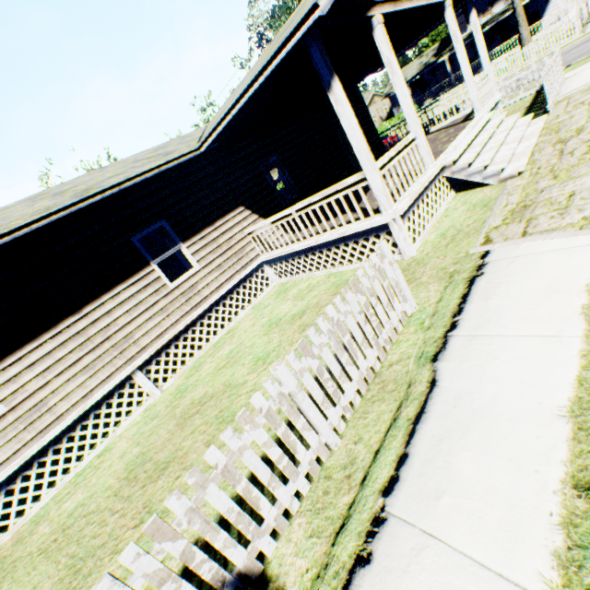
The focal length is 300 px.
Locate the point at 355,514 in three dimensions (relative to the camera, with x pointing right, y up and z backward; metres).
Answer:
(0.53, -1.95, -2.61)

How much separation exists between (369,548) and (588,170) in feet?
23.1

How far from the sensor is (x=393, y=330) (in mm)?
4312

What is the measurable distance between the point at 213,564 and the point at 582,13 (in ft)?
139

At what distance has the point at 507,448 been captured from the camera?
242cm

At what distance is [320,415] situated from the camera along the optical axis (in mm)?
3283

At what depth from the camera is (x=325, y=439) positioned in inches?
132

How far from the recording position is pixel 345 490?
2.95 m

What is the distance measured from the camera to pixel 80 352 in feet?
21.7

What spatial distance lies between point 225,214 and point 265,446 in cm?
771

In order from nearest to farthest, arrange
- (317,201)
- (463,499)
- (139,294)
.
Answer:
1. (463,499)
2. (139,294)
3. (317,201)

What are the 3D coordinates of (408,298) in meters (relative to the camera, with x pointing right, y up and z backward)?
(1.80, -0.05, -4.66)

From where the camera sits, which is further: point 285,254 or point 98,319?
point 285,254

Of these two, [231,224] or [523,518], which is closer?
[523,518]

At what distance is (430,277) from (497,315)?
182cm

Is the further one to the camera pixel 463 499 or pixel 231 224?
pixel 231 224

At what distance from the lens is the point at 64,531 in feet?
16.1

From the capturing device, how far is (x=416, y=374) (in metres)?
3.56

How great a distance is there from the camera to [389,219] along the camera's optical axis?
6.07 m

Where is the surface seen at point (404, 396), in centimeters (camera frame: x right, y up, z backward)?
(128, -120, -346)

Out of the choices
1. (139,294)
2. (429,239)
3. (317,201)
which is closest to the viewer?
(429,239)

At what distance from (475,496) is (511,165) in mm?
7859

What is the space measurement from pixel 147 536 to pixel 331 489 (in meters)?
2.71
